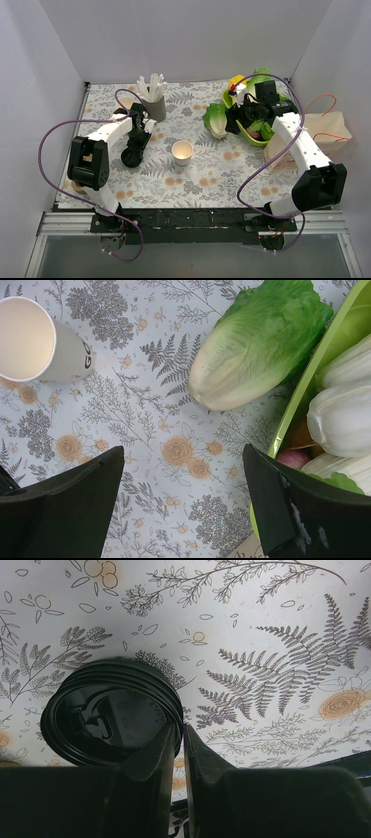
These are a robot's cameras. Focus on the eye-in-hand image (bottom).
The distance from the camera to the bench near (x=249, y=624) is 15cm.
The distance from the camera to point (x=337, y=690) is 20cm.
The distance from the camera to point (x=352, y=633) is 16cm.
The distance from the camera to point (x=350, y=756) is 29cm.
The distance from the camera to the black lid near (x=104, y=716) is 16cm.
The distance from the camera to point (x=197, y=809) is 6cm.
